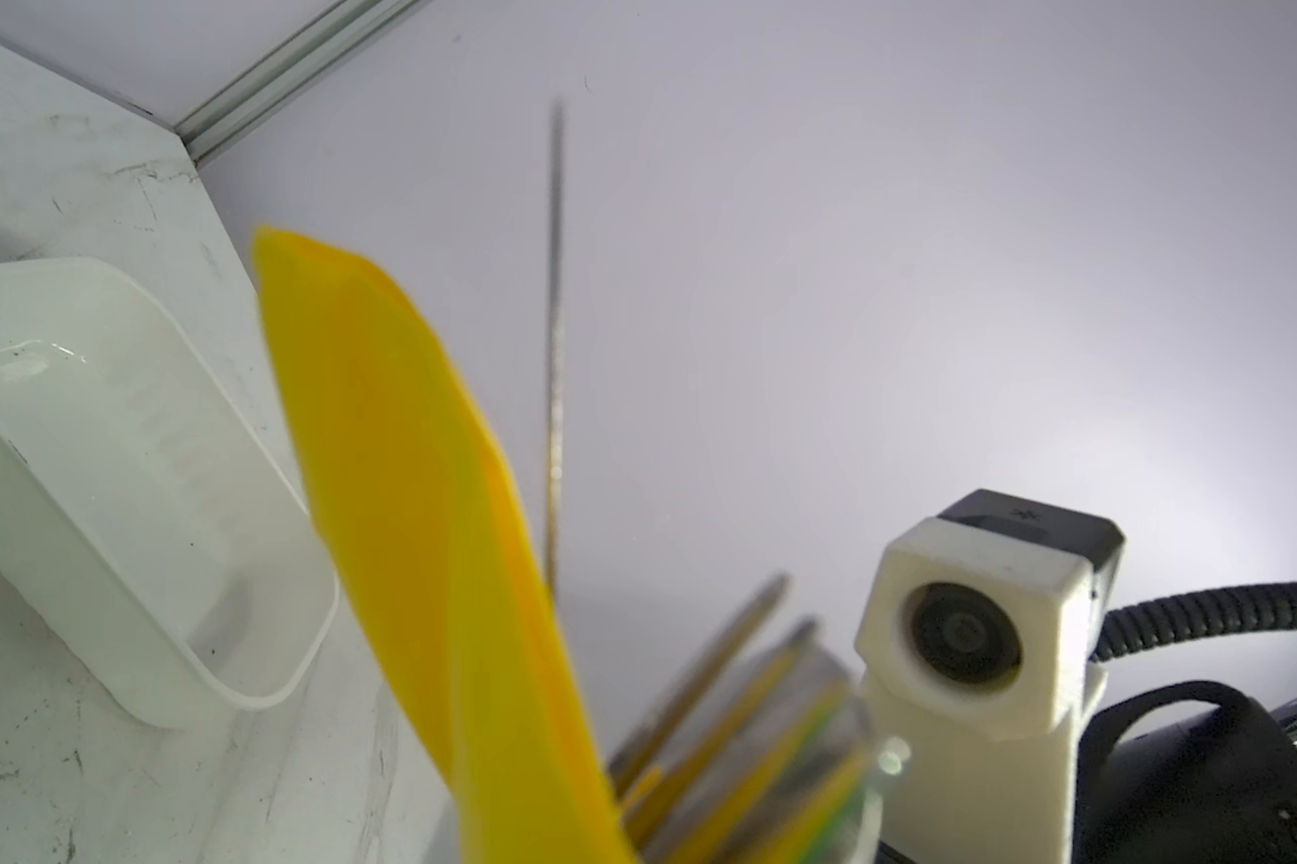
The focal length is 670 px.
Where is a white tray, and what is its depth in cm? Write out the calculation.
Position in the image: (55, 411)
Edges: (11, 580), (223, 393)
Span in pixels = √((223 - 11)² + (580 - 393)²) = 283 px
Actual span ≈ 16.0 cm
Distance = focal length · actual span / span in pixels = 670 · 16.0 / 283 = 37.9 cm
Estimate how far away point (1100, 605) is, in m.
0.12
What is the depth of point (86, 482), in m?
0.39
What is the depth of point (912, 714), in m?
0.14
